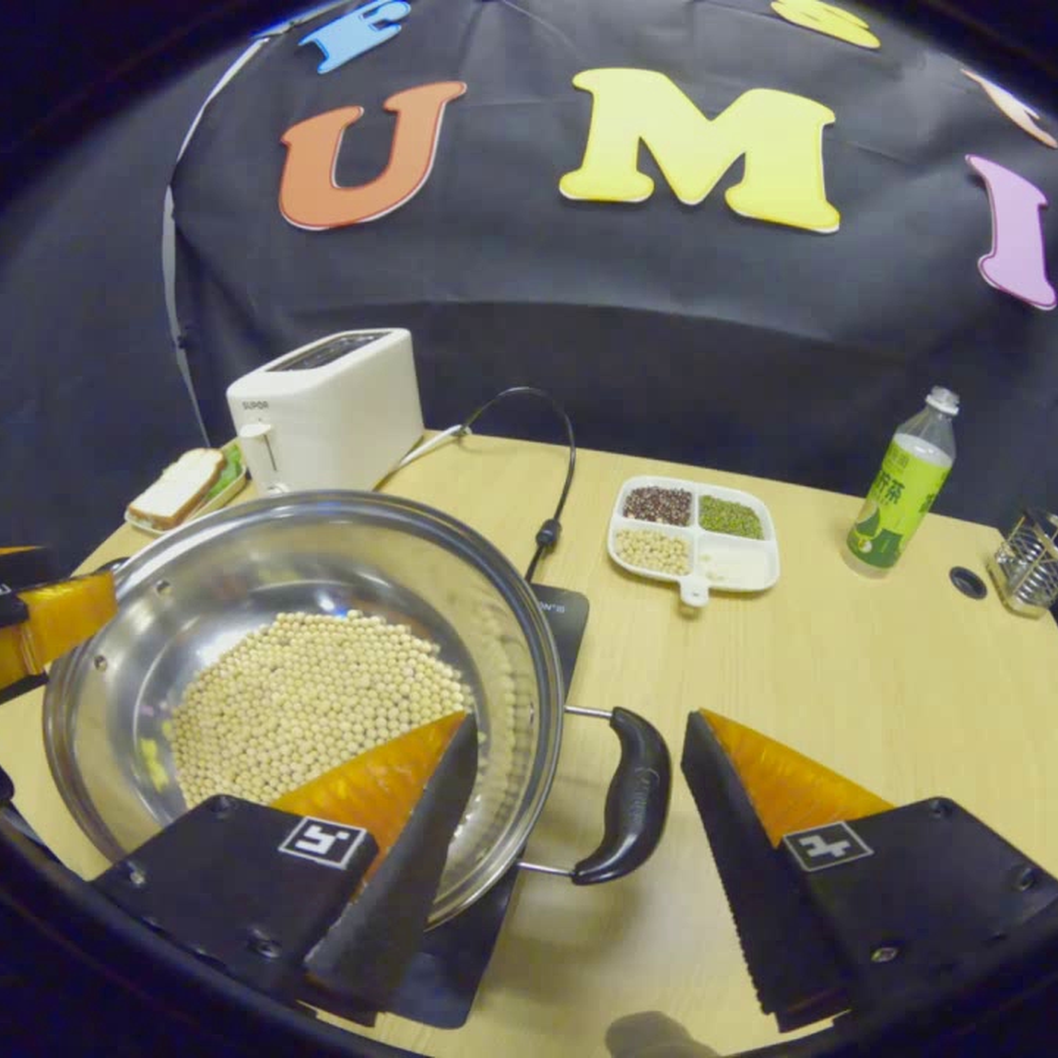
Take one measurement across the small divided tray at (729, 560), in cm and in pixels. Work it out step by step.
True size ≈ 16.1 cm
Edges: (608, 528), (779, 560)
Apparent size = √((779 − 608)² + (560 − 528)²) = 174 px
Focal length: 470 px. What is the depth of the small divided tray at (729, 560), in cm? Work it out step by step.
Distance from the camera = focal length × true size / apparent size = 470 × 16.1 / 174 = 43.5 cm
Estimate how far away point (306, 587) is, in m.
0.245
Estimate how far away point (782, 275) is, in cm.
46.6
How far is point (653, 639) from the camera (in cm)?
34.0
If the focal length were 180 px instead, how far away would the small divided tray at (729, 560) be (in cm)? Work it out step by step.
Distance from the camera = focal length × true size / apparent size = 180 × 16.1 / 174 = 16.7 cm
